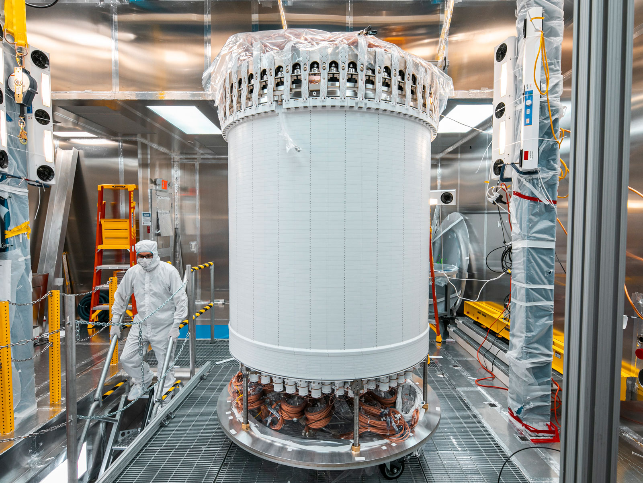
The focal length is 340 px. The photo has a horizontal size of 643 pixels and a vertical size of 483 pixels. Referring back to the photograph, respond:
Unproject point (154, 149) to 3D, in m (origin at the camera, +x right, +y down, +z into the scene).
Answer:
(-3.79, -2.09, 7.70)

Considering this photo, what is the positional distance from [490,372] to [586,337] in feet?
11.6

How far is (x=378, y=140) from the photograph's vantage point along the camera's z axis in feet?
8.07

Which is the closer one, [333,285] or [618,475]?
[333,285]

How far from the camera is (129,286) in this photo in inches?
188

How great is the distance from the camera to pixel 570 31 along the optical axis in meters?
4.38

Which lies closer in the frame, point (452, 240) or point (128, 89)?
point (128, 89)

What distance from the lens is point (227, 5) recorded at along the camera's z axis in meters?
5.20

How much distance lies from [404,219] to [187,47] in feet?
15.6

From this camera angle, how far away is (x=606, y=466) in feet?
5.26

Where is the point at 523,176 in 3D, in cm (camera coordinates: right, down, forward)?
(195, -63, 328)

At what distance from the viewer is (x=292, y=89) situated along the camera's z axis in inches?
95.6

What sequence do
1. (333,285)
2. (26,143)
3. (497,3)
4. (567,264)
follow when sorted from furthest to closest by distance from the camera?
(497,3)
(26,143)
(333,285)
(567,264)

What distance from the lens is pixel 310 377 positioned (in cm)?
250

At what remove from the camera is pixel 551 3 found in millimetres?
3148

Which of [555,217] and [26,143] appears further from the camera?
[26,143]

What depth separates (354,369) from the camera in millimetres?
2506

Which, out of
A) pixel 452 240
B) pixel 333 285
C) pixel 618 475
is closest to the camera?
pixel 333 285

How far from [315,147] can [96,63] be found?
4.85 meters

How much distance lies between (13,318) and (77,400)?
1.28 m

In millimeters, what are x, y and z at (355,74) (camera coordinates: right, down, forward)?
(244, -1184, 2408)

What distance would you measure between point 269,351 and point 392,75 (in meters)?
2.24

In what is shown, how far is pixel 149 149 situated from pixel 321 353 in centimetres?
691
